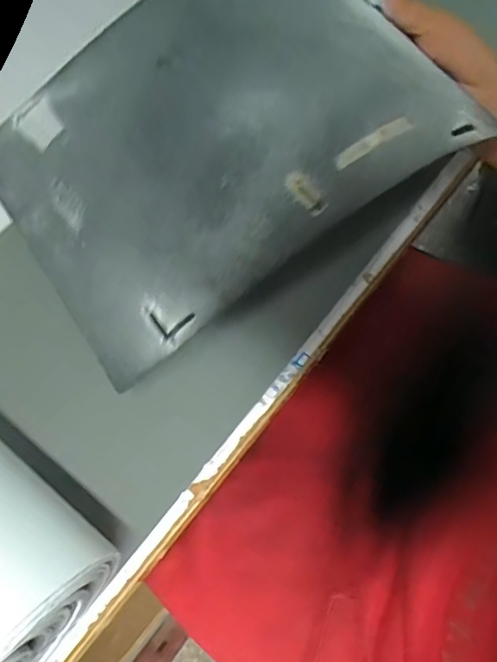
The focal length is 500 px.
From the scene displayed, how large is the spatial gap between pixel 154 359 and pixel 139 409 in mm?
149

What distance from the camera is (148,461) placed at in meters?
0.470

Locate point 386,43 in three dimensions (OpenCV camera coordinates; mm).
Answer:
(97, -198, 359)

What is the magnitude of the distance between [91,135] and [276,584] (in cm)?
37.2

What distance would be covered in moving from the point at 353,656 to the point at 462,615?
0.339 ft

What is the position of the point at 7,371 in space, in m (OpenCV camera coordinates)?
(-0.215, 0.038, 0.469)

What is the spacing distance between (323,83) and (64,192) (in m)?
0.196

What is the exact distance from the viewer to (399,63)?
1.141 feet

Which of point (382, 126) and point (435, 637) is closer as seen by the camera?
point (435, 637)

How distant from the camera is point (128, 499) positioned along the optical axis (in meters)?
0.459

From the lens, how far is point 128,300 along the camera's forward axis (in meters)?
0.350

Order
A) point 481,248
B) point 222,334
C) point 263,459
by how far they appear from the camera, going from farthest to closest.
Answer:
1. point 481,248
2. point 263,459
3. point 222,334

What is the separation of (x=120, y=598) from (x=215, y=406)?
175 millimetres

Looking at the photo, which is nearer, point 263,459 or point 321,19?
point 321,19

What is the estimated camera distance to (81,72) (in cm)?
38.8

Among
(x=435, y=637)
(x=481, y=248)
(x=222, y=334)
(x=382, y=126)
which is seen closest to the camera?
(x=435, y=637)

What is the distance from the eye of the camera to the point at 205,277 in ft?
1.094

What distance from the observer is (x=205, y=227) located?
0.337 metres

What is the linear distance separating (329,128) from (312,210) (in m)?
0.055

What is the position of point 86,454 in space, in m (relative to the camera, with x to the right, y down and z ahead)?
(-0.147, 0.114, 0.462)

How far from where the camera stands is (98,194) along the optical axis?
0.373 metres

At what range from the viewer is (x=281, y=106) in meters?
0.338

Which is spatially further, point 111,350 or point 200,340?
point 200,340
